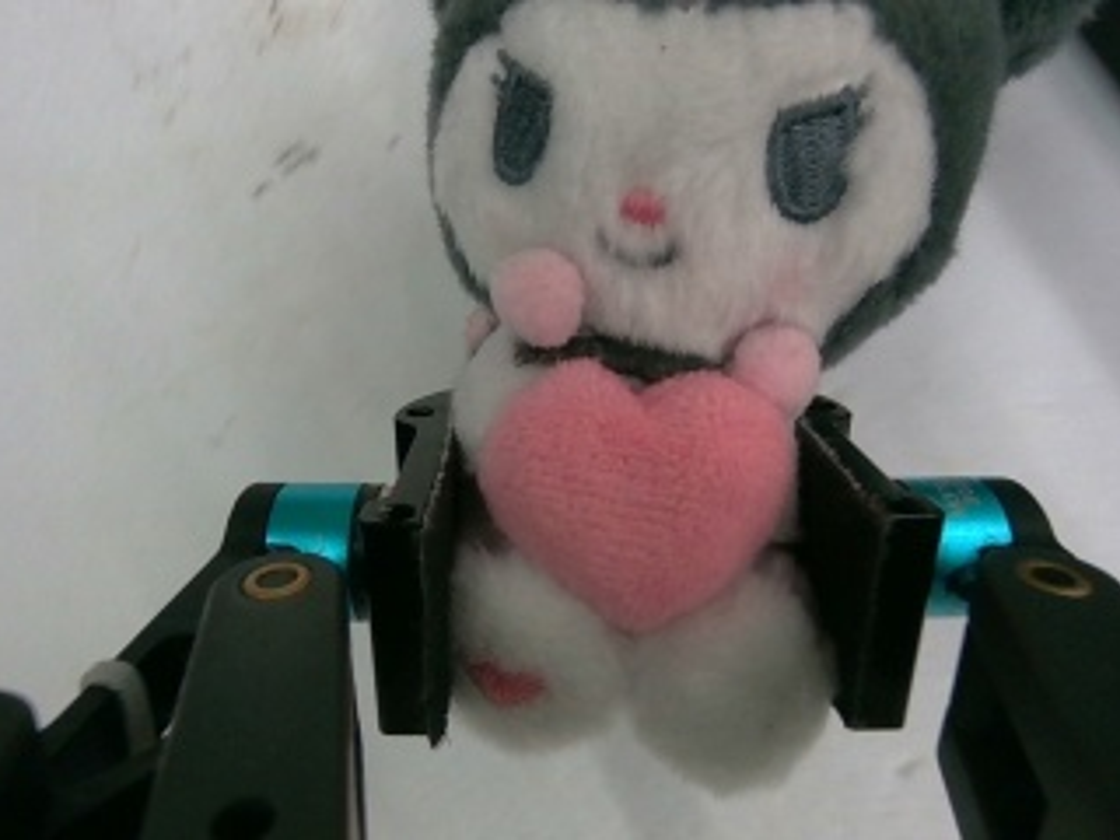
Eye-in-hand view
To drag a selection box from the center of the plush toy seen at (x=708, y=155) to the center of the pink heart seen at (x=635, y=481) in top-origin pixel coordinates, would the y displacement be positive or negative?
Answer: positive
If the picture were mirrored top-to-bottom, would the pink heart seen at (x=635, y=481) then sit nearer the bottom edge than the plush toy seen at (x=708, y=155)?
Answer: no
